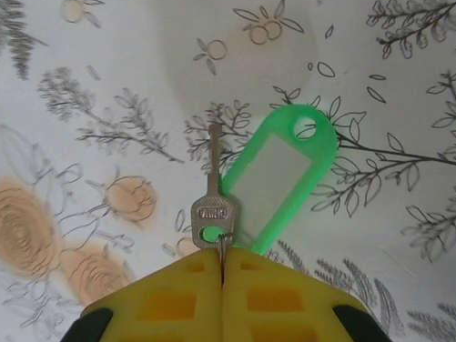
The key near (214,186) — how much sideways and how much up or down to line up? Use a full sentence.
Relative to where the gripper currently aims, the key near (214,186) lies 0.2 cm to the left and 1.4 cm up.
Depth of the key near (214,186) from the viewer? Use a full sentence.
The camera sees the key near (214,186) at a depth of 10.2 cm.
